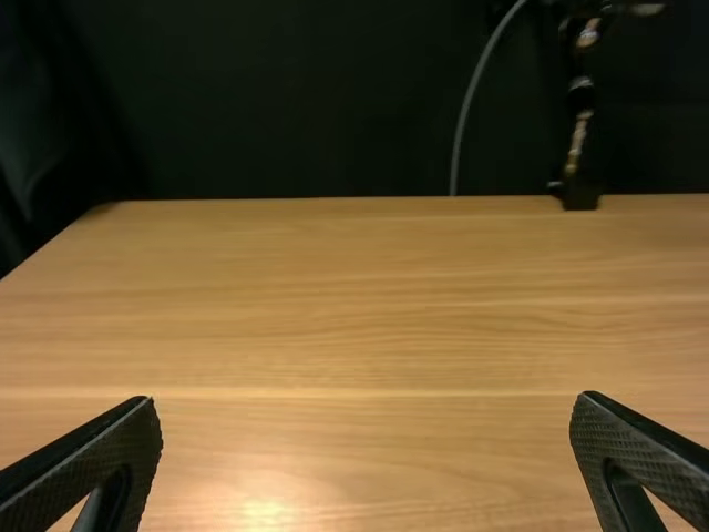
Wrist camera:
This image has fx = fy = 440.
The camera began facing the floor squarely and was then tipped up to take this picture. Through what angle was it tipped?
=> roughly 57°
